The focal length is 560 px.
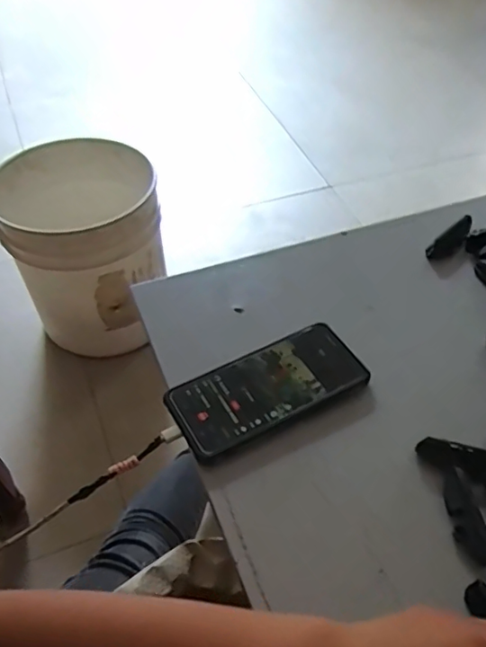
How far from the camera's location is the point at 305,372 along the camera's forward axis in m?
0.495

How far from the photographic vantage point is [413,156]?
2.057 meters

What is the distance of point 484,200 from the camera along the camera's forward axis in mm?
690

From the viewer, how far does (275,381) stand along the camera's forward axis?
0.485 metres

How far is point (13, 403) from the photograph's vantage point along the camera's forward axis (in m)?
1.331

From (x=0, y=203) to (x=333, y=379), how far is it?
0.910m

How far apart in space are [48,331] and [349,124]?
1.344m

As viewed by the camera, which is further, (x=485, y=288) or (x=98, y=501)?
(x=98, y=501)

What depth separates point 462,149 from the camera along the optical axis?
7.022 feet

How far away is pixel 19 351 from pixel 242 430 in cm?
101.0

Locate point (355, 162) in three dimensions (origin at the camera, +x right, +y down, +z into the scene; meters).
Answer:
(0.386, -0.536, 1.956)

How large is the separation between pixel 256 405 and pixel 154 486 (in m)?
0.455

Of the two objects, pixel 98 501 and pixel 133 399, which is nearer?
pixel 98 501

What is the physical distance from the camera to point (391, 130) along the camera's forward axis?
211.5 centimetres

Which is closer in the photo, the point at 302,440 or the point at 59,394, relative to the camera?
the point at 302,440

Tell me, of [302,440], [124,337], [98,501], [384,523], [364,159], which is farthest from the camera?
[364,159]

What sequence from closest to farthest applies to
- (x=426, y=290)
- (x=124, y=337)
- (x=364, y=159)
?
1. (x=426, y=290)
2. (x=124, y=337)
3. (x=364, y=159)

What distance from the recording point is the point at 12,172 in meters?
1.161

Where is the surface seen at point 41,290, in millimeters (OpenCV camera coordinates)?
(-407, -60, 1167)

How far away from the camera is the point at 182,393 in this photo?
1.578 ft

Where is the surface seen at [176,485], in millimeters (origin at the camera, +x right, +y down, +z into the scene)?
(-101, 251, 834)

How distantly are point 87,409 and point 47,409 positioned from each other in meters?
0.101

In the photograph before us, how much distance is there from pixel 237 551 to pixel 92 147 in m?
1.045
